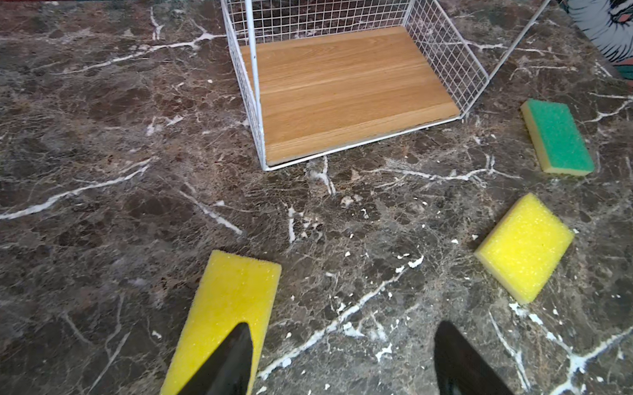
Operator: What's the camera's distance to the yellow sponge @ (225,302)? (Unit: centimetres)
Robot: 28.3 cm
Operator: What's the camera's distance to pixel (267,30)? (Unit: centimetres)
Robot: 45.4 cm
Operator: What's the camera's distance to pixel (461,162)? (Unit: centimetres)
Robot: 39.1 cm
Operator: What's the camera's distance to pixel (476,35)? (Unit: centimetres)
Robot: 50.8 cm
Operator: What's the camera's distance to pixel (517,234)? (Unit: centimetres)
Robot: 33.3 cm
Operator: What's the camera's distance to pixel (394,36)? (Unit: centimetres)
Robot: 46.2 cm
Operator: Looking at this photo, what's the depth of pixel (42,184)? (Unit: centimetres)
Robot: 33.2 cm
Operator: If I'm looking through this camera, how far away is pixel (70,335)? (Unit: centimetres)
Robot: 28.4 cm
